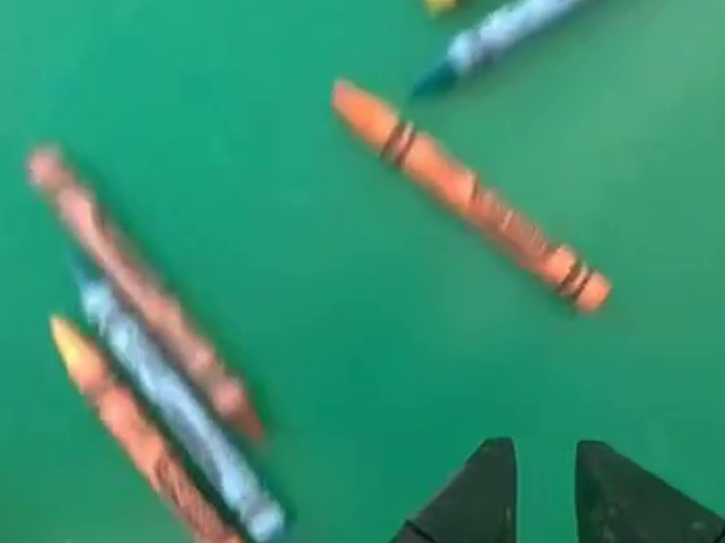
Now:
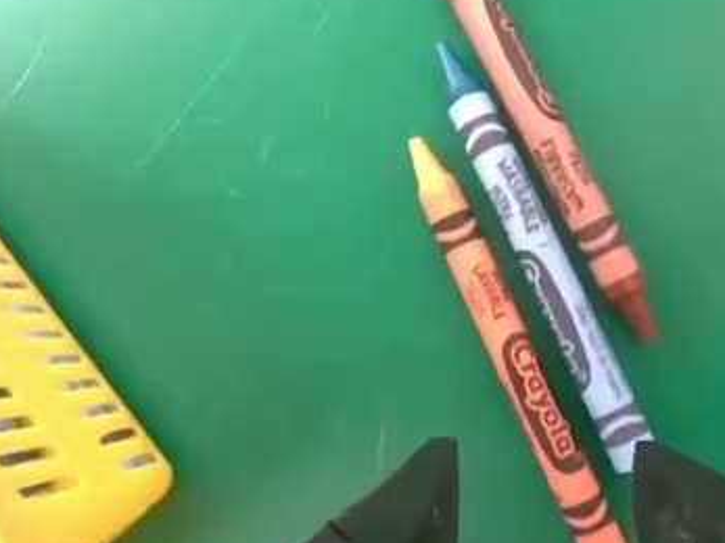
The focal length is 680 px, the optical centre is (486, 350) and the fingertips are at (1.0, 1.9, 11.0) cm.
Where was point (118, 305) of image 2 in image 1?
out of view
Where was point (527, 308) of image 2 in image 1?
[168, 433]
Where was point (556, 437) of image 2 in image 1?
[207, 522]
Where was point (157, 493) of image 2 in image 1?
out of view
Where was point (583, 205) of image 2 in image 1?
[196, 354]
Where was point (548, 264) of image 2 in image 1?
[177, 399]
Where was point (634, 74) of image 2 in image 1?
[218, 257]
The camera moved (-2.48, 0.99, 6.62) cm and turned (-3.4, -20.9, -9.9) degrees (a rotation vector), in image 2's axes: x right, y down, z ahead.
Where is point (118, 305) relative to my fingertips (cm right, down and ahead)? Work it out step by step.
Same point in image 1: out of view, so can't triangulate
Depth by eye ≈ 15.7 cm
Right of the camera = (x - centre x) × depth / focal length = (118 - 486) × 15.7 / 680 = -8.5 cm
Down from the camera = (y - centre y) × depth / focal length = (305 - 350) × 15.7 / 680 = -1.0 cm
From the fingertips = (right, down, depth) - fingertips = (-8.5, -1.0, 15.7) - (1.0, 1.9, 11.0) = (-9.5, -2.9, 4.7) cm
Between the fingers? no
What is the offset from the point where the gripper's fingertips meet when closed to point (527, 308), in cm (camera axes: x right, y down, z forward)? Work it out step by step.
Same point in image 1: (168, 433)
Lens distortion: small
Corrected for the turn = (168, 433) rotated by (3.4, 20.9, 9.9) degrees = (431, 356)
Parallax in x = 431 - 527 = -96 px
Pixels from centre = 431 - 486 = -55 px
Depth = (focal length × move right - pixels from centre × move ahead) / parallax = (680 × (-2.48) - (-55) × 6.62) / (-96) = (-1686.4 - (-364.1)) / (-96) = -1322.3 / (-96) = 13.8 cm
Right of the camera = (x - centre x) × depth / focal length = (527 - 486) × 13.8 / 680 = 0.8 cm
Down from the camera = (y - centre y) × depth / focal length = (308 - 350) × 13.8 / 680 = -0.9 cm
From the fingertips = (right, down, depth) - fingertips = (0.8, -0.9, 13.8) - (1.0, 1.9, 11.0) = (-0.2, -2.8, 2.8) cm
Between the fingers? no
